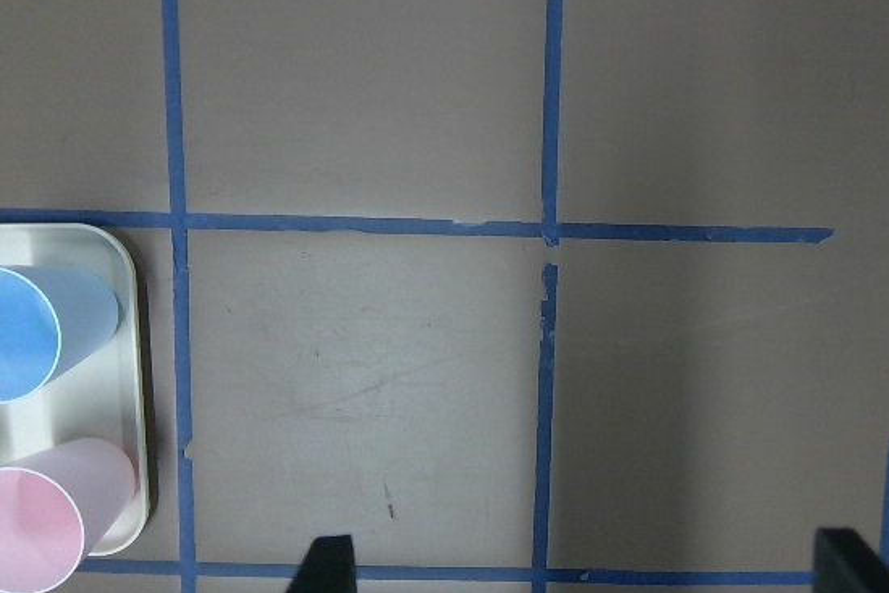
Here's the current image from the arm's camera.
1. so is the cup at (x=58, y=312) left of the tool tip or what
Yes
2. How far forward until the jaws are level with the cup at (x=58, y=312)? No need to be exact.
0.25 m or so.
